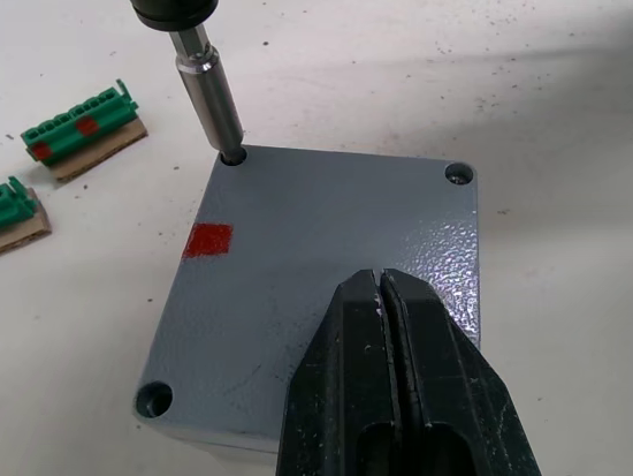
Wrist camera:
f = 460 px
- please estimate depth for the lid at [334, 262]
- 0.105 metres, roughly.
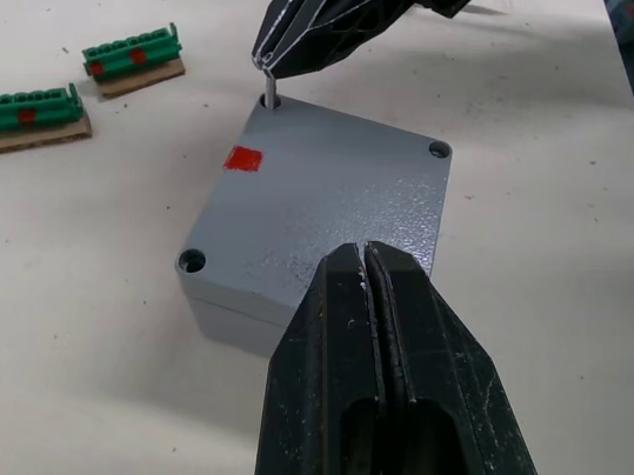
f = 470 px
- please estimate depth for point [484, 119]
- 0.250 metres, roughly.
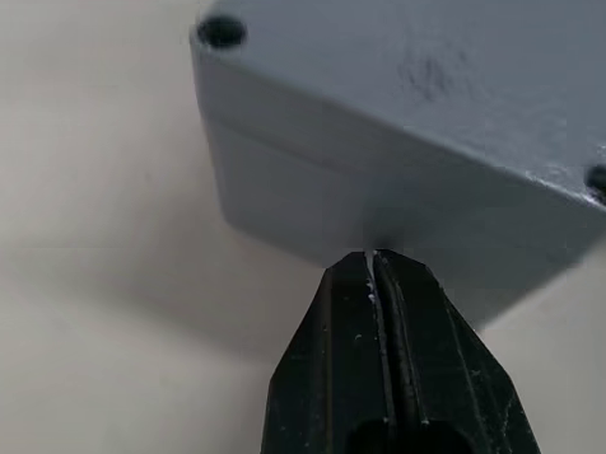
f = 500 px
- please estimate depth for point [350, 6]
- 0.080 metres, roughly.
